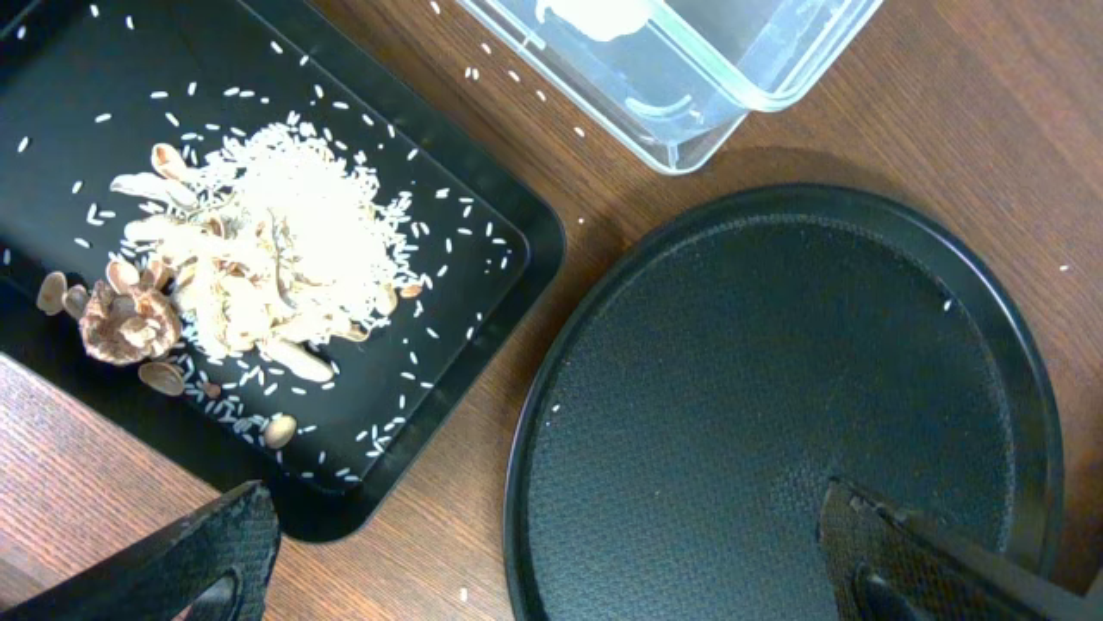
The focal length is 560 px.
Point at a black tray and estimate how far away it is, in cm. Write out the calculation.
Location: (87, 66)
Edges: (83, 399), (352, 45)
Apparent size = √((352 - 83)² + (399 - 45)²) = 445 px
Real size ≈ 19.4 cm
Depth = focal length · real size / apparent size = 560 · 19.4 / 445 = 24.4 cm
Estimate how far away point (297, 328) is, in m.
0.276
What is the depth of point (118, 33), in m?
0.260
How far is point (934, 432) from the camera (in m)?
0.363
